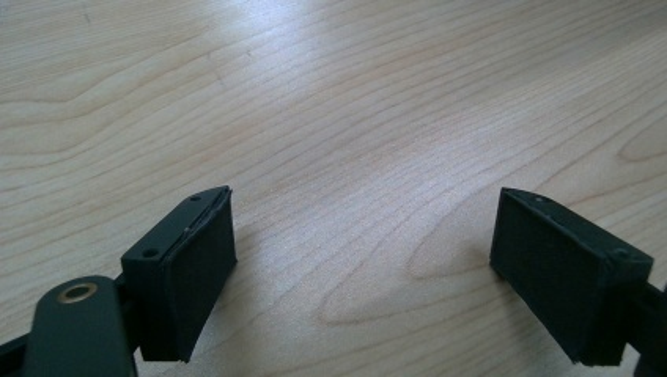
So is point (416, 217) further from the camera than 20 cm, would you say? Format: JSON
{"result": false}
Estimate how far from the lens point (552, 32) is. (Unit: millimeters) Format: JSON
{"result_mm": 152}
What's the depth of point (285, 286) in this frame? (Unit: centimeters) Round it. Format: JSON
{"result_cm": 10}
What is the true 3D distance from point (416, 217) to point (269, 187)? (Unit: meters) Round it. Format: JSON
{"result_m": 0.05}
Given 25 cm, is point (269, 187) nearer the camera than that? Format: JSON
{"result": true}
